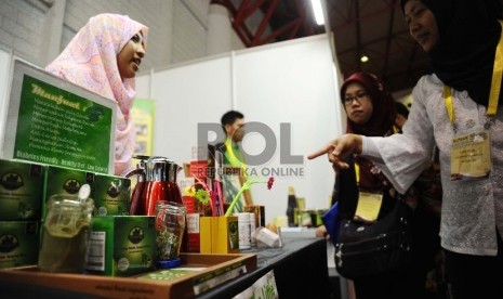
**Can you measure the spot at <95, 242> to the green product box located at <121, 245>? (Unit: cm)**
4.6 cm

**Is the black handbag located at <375, 245> more than 77 cm from where the picture was taken? Yes or no?**
yes

**Tell me how far into the scene the white name badge located at <471, 156> sits, measured from the camera. (Unit: cm)**
107.3 cm

**Estimate the distance from the camera to the small glass jar located at <65, 234>. (Unit: cm)**
66.9 cm

**What's the camera's distance to the spot at <11, 129>? (Unit: cm)**
74.7 cm

**Next, the distance between the black handbag located at <375, 245> and the small glass jar located at <65, 234>. (Unit: cm)**
106.9 cm

**Could you estimate how far the green product box located at <121, 245> is from the camera? (Unit: cm)**
69.6 cm

**The spot at <26, 103> to the white name badge located at <471, 156>, how far? (Unit: cm)**
106.5 cm

